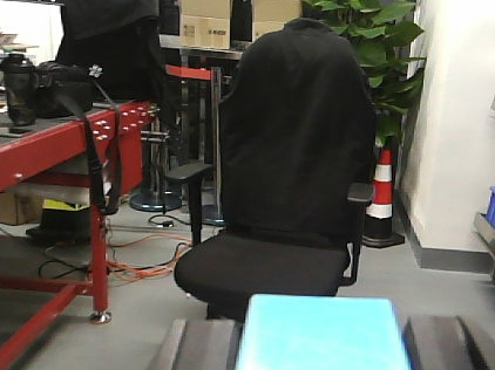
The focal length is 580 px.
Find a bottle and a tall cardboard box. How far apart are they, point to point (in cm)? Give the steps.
Bottle: pixel (18, 69), depth ≈ 175.5 cm
Tall cardboard box: pixel (205, 8), depth ≈ 297.5 cm
Gap in the image plane ≈ 67.5 cm
Depth gap = 297.5 − 175.5 = 122.0 cm
Total distance = √(gap in the image plane² + depth gap²) = √(67.5² + 122.0²) = 139.4 cm
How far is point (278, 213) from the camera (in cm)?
202.3
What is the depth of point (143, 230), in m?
3.014
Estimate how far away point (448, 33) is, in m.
2.556
